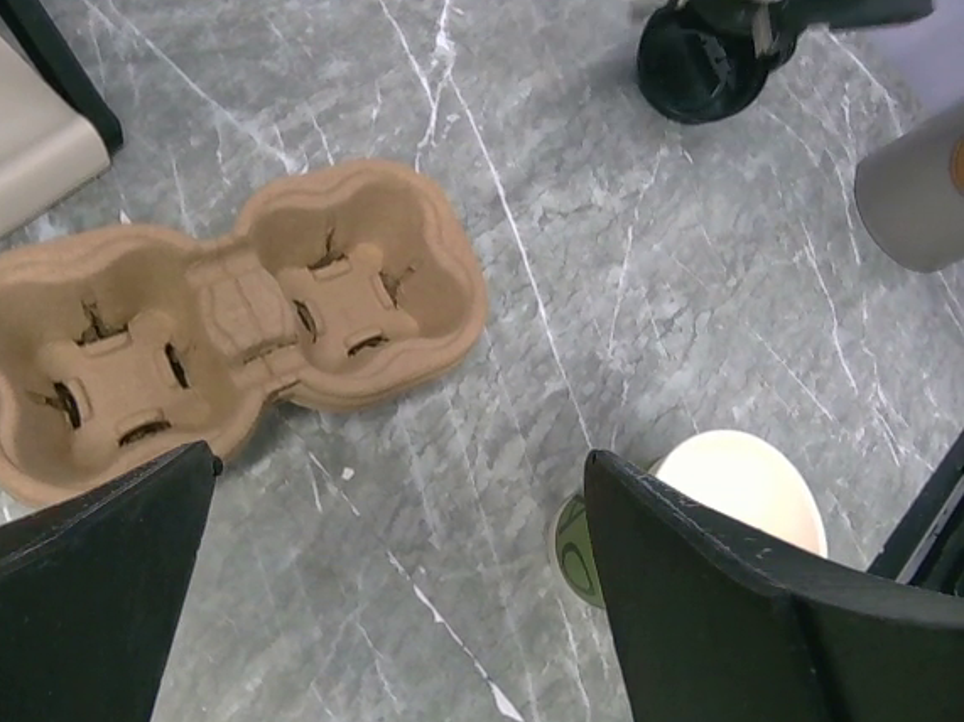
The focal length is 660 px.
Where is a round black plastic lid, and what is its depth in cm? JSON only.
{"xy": [699, 76], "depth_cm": 45.7}
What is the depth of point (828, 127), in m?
0.52
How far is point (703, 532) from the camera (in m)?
0.10
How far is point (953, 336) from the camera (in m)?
0.50
